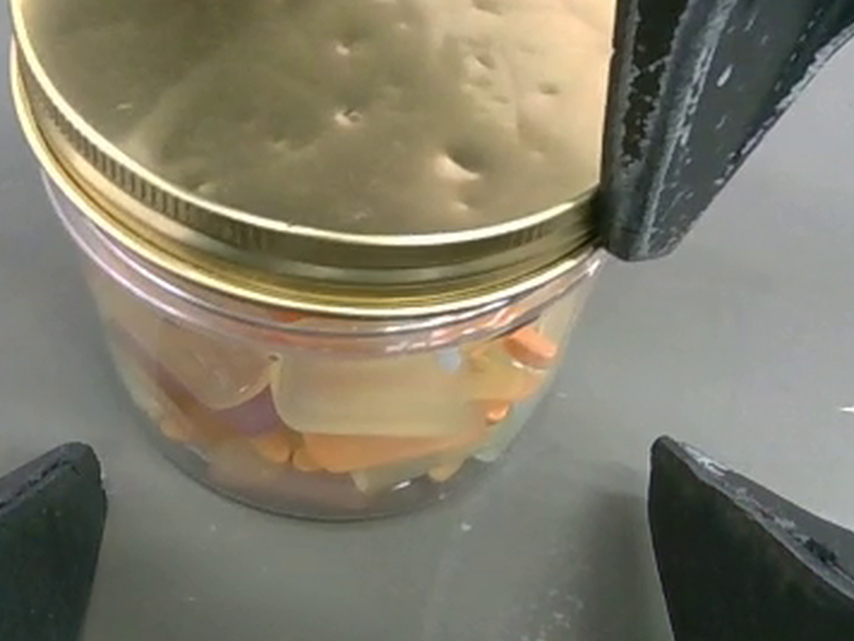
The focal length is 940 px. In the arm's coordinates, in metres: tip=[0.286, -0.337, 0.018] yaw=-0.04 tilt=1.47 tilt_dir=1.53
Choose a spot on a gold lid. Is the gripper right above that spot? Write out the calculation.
Gold lid: pixel (313, 10)
Going straight down, the gripper lands at: (370, 467)
Offset right in the image ≈ -0.007 m
Offset up in the image ≈ 0.025 m
Image right, in the arm's axes = (cos(yaw), sin(yaw)) = (cos(-0.04), sin(-0.04)) = (0.999, -0.040)
Image up, in the arm's axes = (-sin(yaw), cos(yaw)) = (0.040, 0.999)
Move = offset right × image right + offset up × image up = -0.007 × (0.999, -0.040) + 0.025 × (0.040, 0.999) = (-0.006, 0.025) m
Target = tip + move = (0.286, -0.337) + (-0.006, 0.025) = (0.280, -0.312) m
Distance to move = √((-0.006)² + 0.025²) = 0.026 m
Lined up (within 0.02 m)? 0.026 ≥ 0.02, so no
